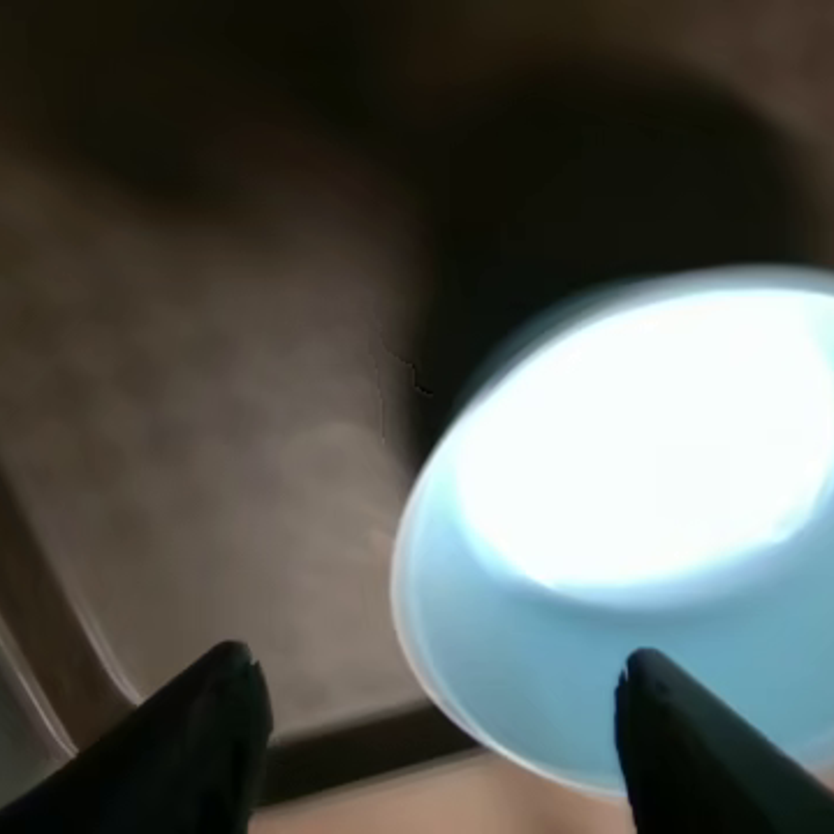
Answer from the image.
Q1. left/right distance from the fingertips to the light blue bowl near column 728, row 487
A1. 0.072 m to the right

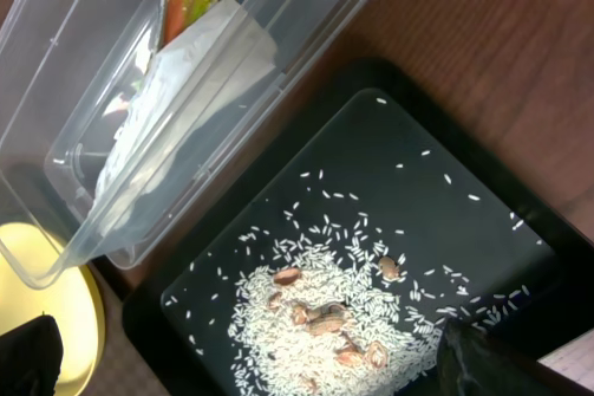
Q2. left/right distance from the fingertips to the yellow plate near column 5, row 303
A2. 0.260 m to the left

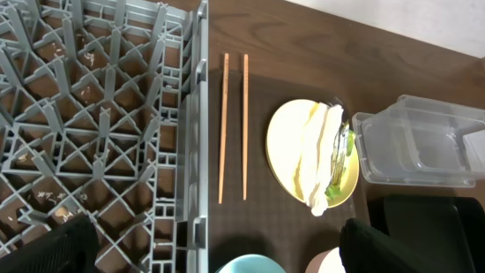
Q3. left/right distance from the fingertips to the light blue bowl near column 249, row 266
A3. 0.039 m to the right

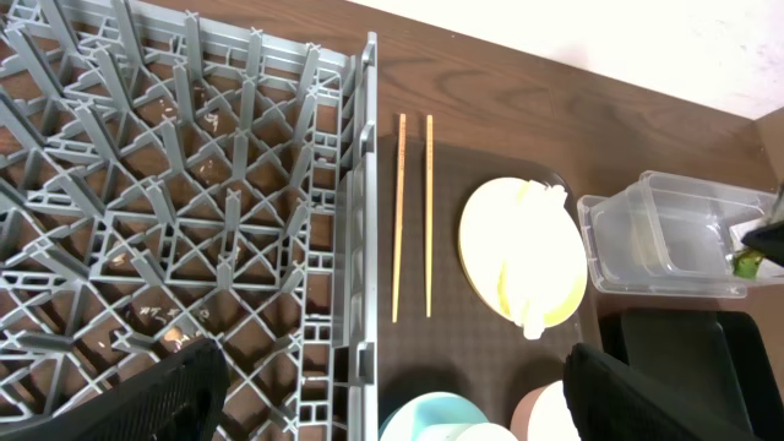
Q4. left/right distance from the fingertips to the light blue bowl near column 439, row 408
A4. 0.039 m to the right

